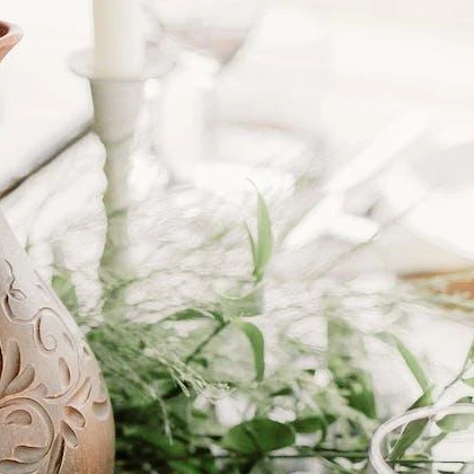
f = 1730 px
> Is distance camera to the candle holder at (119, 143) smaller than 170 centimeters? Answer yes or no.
yes
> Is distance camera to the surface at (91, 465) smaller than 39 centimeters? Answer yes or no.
no
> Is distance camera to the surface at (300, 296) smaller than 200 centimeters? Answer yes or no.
yes
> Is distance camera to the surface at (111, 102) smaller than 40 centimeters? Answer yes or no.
no
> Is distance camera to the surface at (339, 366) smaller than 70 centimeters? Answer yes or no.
no
